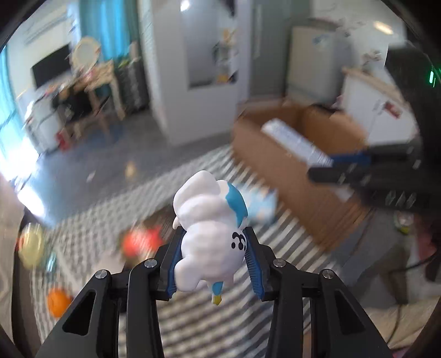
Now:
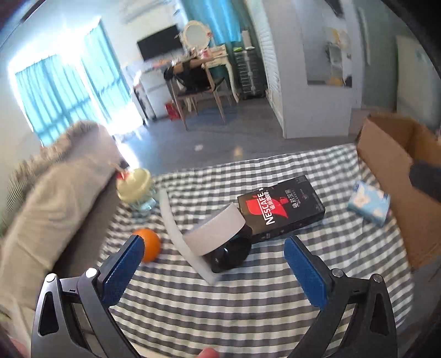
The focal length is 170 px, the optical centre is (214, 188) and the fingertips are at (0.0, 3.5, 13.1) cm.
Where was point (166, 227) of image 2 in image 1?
[70, 283]
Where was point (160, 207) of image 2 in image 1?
[60, 263]
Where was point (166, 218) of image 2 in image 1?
[68, 274]
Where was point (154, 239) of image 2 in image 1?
[63, 300]
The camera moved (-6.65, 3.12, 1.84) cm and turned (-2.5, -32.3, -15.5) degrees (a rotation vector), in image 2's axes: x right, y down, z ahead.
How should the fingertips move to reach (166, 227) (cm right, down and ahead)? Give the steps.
Same point in image 1: (70, 283)
Lens distortion: too large to triangulate
Depth ≈ 28.6 cm
Right of the camera ≈ -8.5 cm
Down from the camera ≈ 7.0 cm
From the fingertips = (right, down, depth) - fingertips = (-8.5, 7.0, 28.6) - (0.0, 3.5, 13.1) = (-8.5, 3.5, 15.5) cm
Is that point where the fingertips would close? no
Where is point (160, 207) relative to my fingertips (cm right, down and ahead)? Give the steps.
Same point in image 1: (60, 263)
Lens distortion: too large to triangulate
Depth ≈ 32.2 cm
Right of the camera ≈ -10.5 cm
Down from the camera ≈ 3.8 cm
From the fingertips = (right, down, depth) - fingertips = (-10.5, 3.8, 32.2) - (0.0, 3.5, 13.1) = (-10.5, 0.3, 19.1) cm
Is that point where the fingertips would close? no
